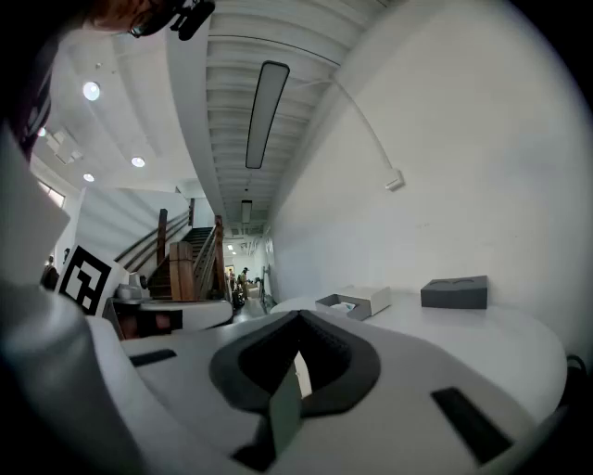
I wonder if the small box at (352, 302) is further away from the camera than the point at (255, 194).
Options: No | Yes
No
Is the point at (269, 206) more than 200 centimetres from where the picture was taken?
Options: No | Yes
Yes
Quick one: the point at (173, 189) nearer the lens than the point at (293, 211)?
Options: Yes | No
No
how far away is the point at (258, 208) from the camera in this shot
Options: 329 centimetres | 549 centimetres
329 centimetres
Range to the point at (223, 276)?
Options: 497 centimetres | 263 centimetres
263 centimetres
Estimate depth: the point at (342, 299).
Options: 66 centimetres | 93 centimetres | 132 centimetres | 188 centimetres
66 centimetres
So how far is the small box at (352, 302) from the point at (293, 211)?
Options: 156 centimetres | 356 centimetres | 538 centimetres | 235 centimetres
156 centimetres
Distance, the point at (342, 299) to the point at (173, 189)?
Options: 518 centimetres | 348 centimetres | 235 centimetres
518 centimetres
